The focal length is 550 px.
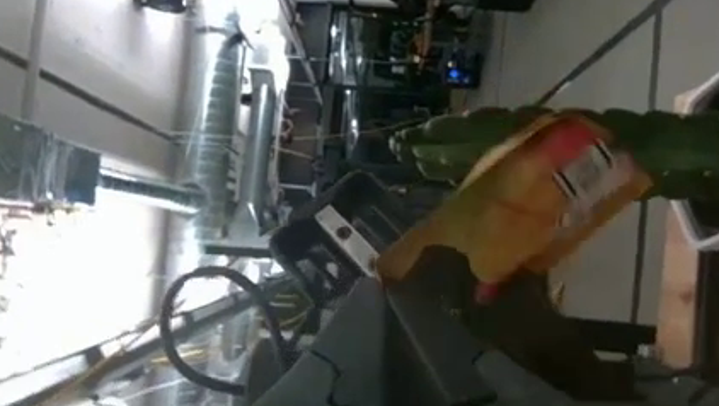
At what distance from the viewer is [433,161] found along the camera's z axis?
399mm

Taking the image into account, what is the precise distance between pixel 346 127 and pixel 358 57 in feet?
2.41

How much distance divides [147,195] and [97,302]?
2.727 ft

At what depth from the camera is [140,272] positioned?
4.11 m

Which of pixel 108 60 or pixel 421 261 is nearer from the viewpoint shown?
pixel 421 261

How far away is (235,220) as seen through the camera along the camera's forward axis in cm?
521.4

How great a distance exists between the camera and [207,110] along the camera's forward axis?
486.4 centimetres

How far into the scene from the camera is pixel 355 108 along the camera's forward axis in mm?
5901

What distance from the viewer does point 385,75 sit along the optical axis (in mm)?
5877

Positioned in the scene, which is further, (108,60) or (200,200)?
(200,200)

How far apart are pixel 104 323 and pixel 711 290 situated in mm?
3793

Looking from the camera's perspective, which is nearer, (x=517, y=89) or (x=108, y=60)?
(x=108, y=60)

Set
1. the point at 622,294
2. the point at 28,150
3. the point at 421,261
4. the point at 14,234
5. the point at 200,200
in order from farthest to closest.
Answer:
the point at 200,200, the point at 14,234, the point at 622,294, the point at 28,150, the point at 421,261

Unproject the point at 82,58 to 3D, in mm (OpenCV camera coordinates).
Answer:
(-1771, -921, 3432)

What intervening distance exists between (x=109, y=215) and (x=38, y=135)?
4.288ft

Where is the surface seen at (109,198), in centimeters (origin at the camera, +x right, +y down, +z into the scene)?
(-170.3, -3.0, 366.8)

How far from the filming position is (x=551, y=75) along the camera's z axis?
161.30 inches

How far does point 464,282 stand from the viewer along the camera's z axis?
0.369 ft

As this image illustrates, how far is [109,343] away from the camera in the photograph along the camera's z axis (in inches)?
100.30

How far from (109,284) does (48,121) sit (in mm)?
1186

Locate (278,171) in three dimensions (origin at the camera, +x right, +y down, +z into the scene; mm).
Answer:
(-862, -332, 5802)

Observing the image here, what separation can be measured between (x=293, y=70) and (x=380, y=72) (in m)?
0.92

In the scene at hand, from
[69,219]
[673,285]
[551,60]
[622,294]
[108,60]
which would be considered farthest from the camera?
[551,60]
